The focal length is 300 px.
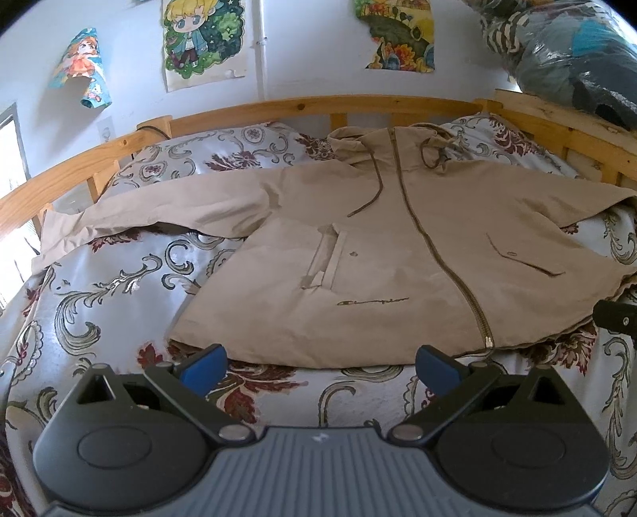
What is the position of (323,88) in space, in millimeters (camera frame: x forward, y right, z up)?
(758, 6, 561)

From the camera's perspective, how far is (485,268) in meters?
0.344

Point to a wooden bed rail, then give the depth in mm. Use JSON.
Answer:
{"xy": [278, 109], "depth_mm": 729}

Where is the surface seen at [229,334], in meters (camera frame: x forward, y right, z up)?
(0.274, -0.089, -0.056)

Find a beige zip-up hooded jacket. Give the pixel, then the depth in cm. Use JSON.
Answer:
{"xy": [378, 247], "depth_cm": 40.9}

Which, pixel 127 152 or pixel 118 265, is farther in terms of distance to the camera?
pixel 127 152

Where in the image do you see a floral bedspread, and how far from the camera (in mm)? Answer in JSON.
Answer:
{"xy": [112, 303], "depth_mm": 261}

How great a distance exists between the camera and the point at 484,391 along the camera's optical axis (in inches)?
2.87

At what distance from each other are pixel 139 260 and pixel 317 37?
0.795 m

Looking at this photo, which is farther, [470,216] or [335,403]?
[470,216]

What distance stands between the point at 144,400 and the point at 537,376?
0.126 m

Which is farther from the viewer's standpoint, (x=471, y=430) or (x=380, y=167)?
(x=380, y=167)

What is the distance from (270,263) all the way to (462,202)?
0.398 meters

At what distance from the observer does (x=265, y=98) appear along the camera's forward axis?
75.4cm

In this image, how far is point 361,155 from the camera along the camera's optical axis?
1.998 feet

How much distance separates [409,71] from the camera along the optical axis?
0.743 metres

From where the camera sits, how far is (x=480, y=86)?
76.8cm

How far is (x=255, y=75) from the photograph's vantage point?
0.708 m

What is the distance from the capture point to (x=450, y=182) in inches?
22.81

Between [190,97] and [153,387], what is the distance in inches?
36.07
